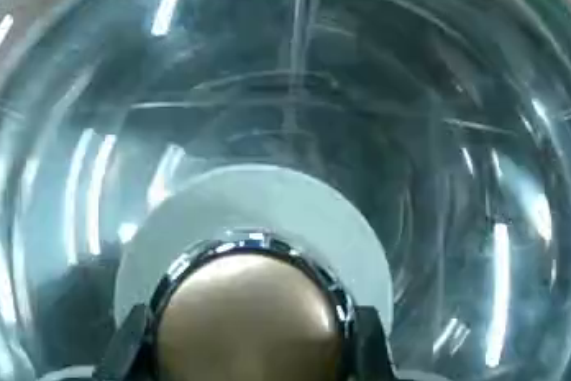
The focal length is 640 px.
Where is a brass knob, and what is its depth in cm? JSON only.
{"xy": [250, 330], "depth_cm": 13.5}
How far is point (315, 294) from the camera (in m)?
0.14
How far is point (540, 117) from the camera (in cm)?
20.0
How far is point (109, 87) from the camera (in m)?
0.21
